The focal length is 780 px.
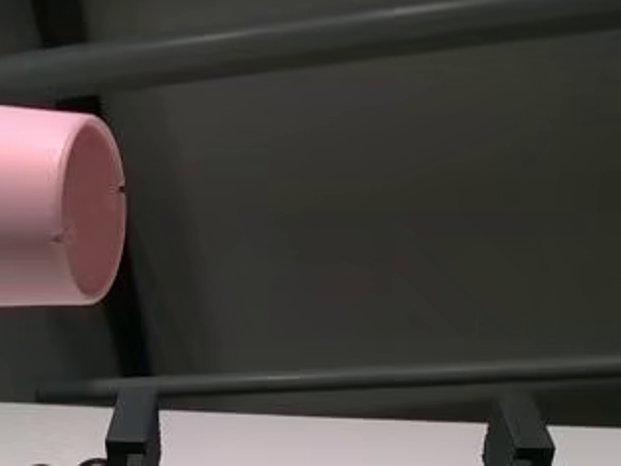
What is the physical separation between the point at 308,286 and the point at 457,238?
192 mm

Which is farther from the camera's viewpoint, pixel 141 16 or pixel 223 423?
pixel 141 16

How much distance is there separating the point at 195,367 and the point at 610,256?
1.794 ft

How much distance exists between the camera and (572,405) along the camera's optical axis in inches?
39.15

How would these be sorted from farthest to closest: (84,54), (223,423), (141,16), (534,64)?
(141,16) → (534,64) → (84,54) → (223,423)

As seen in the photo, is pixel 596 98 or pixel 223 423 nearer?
pixel 223 423

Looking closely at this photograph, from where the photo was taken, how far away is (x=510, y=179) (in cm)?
90.8

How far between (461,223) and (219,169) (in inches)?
11.63

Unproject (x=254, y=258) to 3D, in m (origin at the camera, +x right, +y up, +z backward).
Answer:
(-0.071, -0.034, -0.987)

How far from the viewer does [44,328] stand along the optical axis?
0.898 m

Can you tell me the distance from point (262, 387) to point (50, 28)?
0.525 meters

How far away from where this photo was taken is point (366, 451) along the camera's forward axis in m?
0.471

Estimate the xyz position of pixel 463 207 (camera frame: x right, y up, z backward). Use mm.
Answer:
(176, 28, -926)

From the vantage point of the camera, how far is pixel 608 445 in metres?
0.449

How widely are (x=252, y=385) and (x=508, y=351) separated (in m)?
0.348

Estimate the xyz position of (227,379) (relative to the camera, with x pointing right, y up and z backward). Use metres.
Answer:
(-0.089, -0.157, -0.823)

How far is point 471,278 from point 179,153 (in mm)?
384

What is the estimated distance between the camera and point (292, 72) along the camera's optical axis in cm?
90.7

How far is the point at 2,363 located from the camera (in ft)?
2.614

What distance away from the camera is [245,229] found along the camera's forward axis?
976mm

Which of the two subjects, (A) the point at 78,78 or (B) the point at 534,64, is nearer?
(A) the point at 78,78

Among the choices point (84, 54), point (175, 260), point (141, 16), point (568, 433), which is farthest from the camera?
point (175, 260)

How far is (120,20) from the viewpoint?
94.1 centimetres
